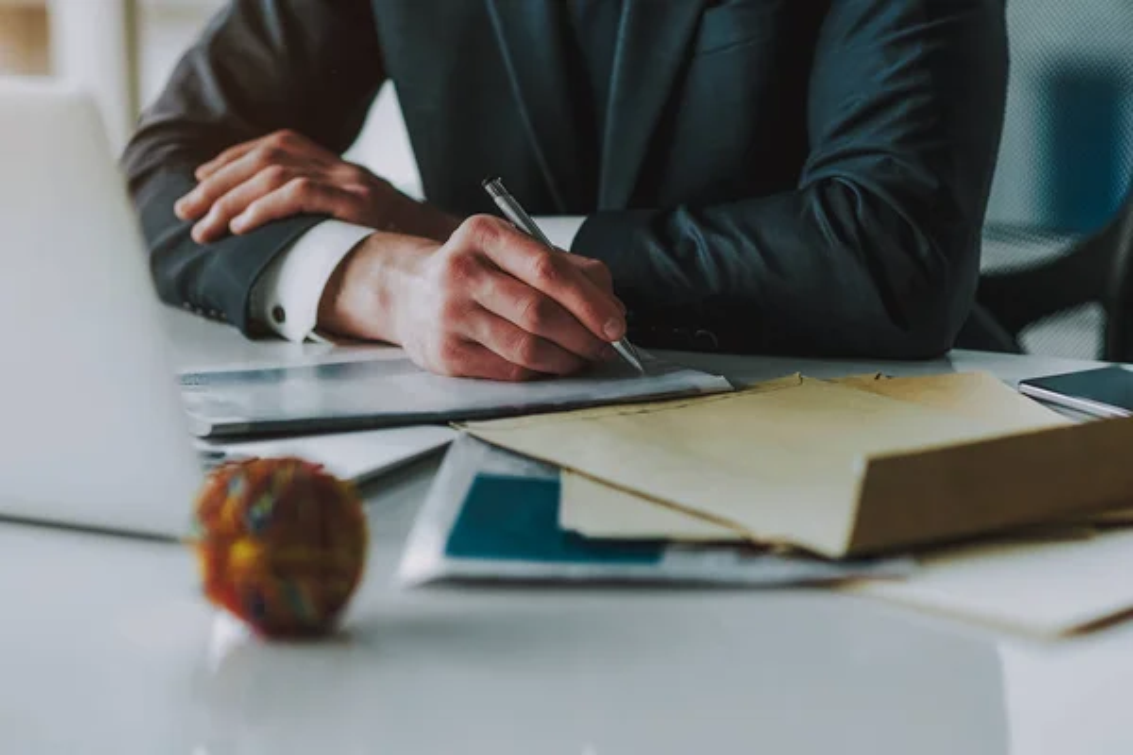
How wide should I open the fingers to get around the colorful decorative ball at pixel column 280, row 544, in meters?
Roughly 0.07 m.
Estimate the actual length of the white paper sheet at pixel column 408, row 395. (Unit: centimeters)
Roughly 28 cm.
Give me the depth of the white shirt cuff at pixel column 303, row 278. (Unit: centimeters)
129 cm, roughly.
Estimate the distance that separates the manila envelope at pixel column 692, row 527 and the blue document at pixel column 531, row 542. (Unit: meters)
0.07 m or so.
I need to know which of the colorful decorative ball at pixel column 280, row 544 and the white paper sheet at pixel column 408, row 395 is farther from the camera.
The farther one is the white paper sheet.
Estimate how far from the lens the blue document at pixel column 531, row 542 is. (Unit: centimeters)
Estimated at 83 cm.
